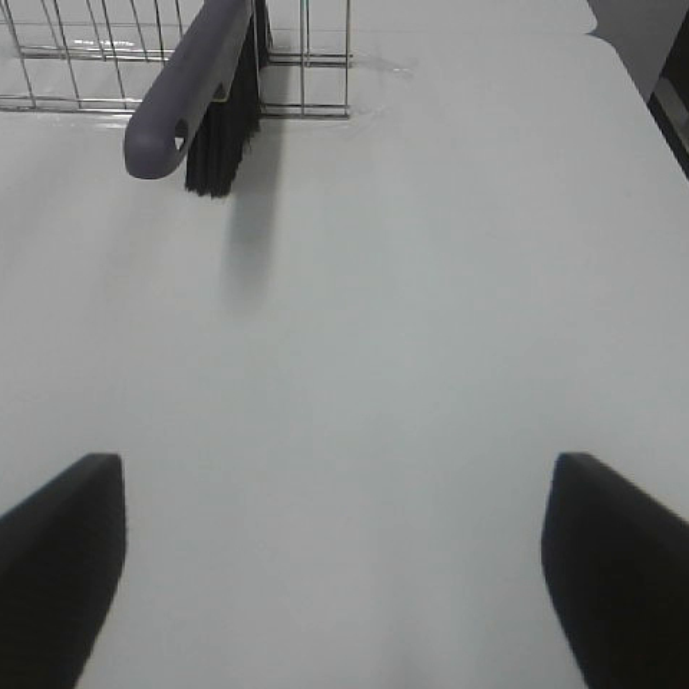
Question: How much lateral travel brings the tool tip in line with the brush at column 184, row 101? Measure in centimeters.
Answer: left: 7.4 centimeters

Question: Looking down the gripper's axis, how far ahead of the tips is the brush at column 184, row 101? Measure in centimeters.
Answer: 30.1 centimeters

